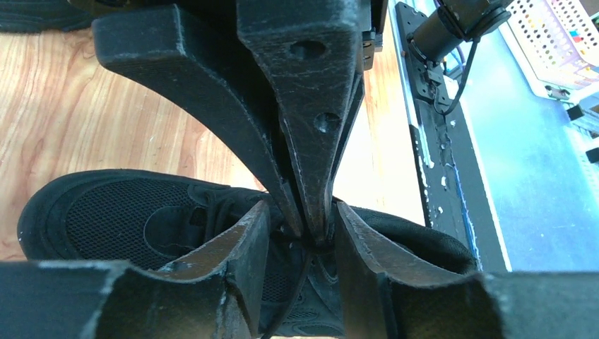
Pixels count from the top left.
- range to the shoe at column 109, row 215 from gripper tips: 10.3 cm
